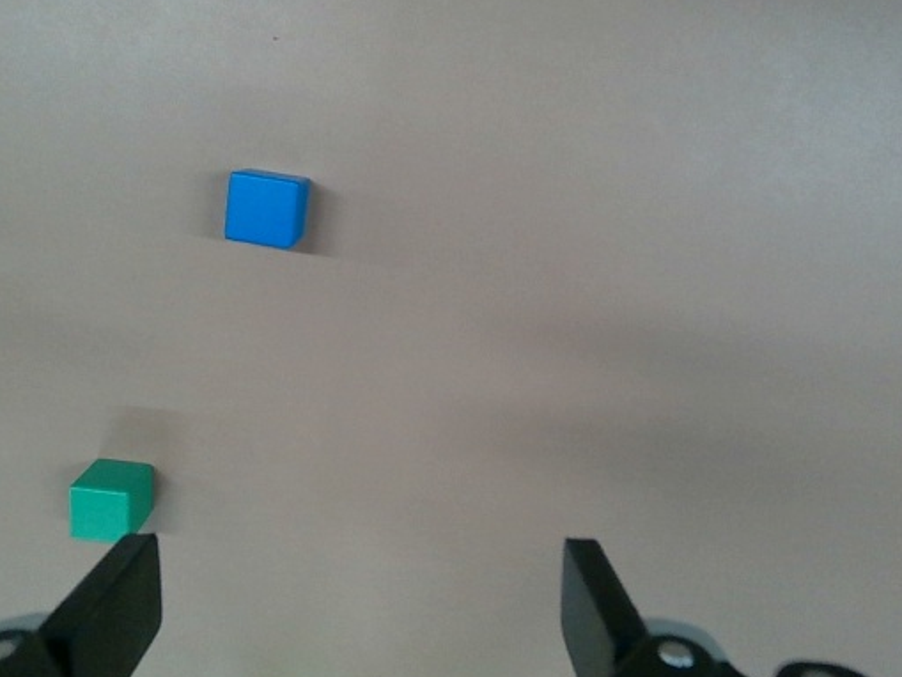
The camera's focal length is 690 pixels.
- Tapping the green cube at (112, 493) on its left side as the camera sees it: will that move the green cube at (112, 493) away from the blue block at (264, 213)? Return JSON.
- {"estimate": "no"}
- Reading the photo row by row from the bottom, which of the green cube at (112, 493) or the blue block at (264, 213) would you reach first? Return JSON.
- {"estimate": "the green cube"}
- Is a right pan the correct fix for the blue block at (264, 213) being off-centre? Return JSON.
- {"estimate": "no"}
